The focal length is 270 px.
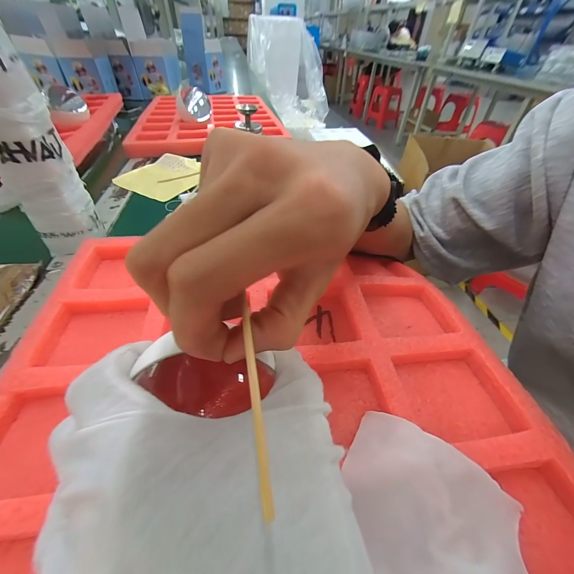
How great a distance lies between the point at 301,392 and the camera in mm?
114

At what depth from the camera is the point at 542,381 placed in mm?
256

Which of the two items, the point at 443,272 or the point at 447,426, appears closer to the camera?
the point at 447,426

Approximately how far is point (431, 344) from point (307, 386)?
123mm

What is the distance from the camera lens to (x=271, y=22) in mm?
1738

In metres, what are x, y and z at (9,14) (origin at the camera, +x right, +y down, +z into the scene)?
(-0.769, -0.755, 0.745)

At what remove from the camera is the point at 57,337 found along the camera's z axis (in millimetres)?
196

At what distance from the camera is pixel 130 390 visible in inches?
3.95

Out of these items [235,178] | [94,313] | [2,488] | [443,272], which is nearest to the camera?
[235,178]

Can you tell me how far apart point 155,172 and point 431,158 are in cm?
160.1

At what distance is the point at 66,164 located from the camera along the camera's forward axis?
0.260 m

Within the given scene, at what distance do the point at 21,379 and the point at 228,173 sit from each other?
19.1 cm

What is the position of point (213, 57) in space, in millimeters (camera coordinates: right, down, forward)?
(-268, -835, 977)

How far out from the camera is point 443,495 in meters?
0.129

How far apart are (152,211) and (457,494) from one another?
1.496ft

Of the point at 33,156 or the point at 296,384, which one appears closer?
the point at 296,384

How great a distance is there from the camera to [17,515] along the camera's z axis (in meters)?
0.121

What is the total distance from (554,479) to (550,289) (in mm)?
146

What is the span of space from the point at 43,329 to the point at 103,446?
0.160m

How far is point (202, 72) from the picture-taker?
1.013 metres

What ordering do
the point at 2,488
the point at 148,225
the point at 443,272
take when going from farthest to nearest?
the point at 148,225, the point at 443,272, the point at 2,488

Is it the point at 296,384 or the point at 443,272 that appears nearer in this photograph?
the point at 296,384

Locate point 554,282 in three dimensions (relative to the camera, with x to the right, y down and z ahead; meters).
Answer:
(0.217, -0.003, 0.218)
